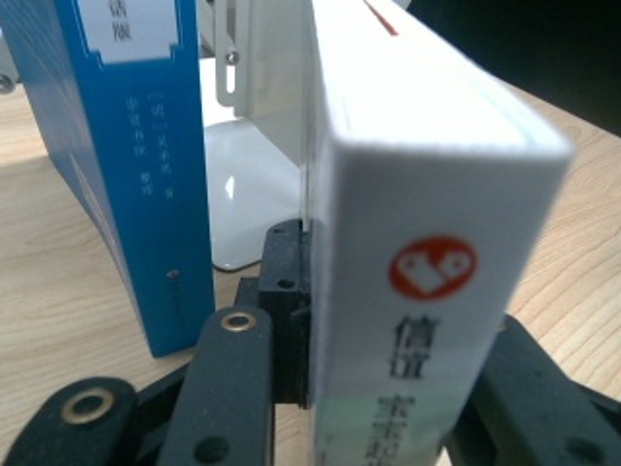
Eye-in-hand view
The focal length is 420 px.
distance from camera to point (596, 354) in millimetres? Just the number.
201
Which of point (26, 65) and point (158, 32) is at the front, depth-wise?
point (158, 32)
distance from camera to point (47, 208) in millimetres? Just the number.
222
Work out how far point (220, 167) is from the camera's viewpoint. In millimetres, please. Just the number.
266
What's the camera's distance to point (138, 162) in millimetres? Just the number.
108
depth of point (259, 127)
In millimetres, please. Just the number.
305
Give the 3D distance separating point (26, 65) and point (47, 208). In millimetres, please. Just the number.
76
